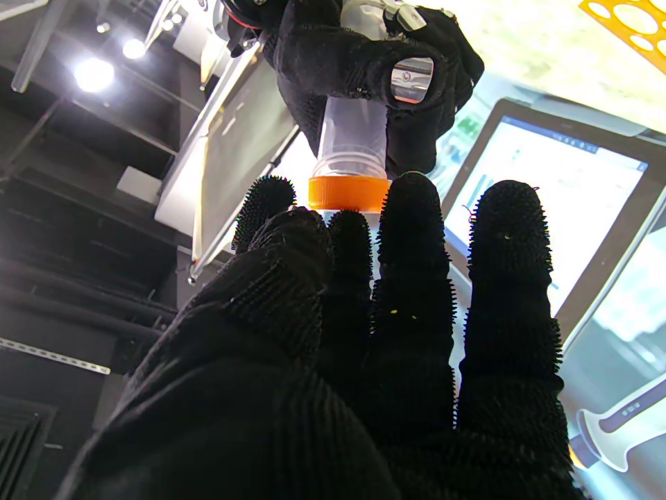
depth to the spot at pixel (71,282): 8.5 feet.
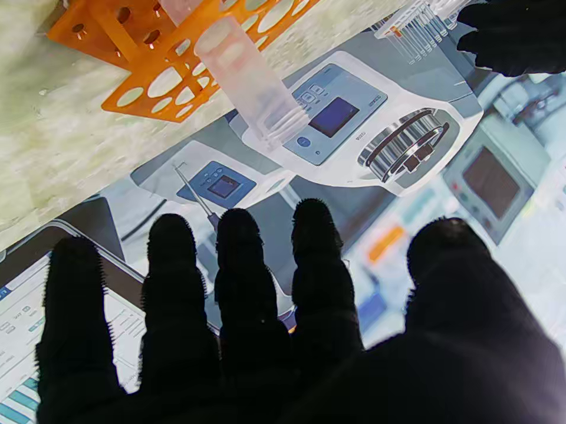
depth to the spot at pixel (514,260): 3.0 feet.
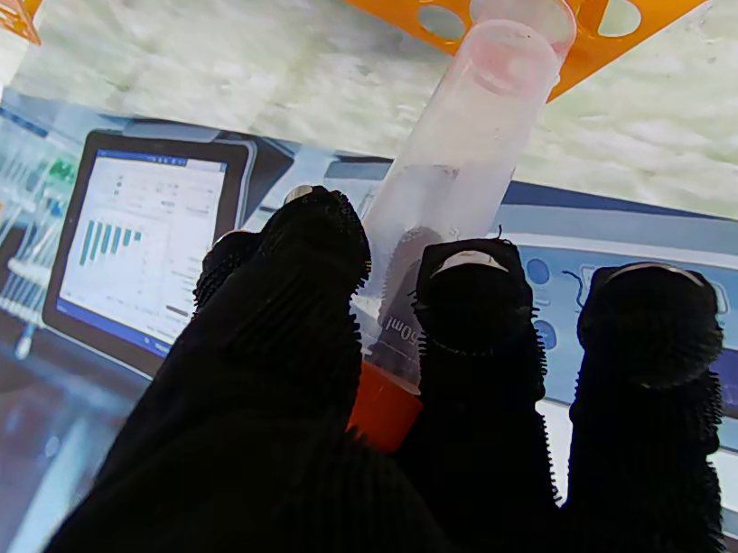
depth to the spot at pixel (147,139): 2.9 feet.
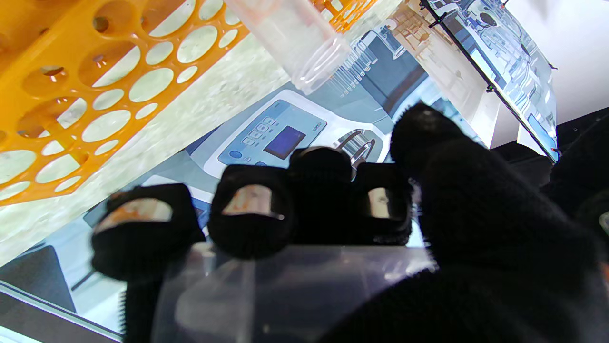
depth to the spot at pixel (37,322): 1.3 feet.
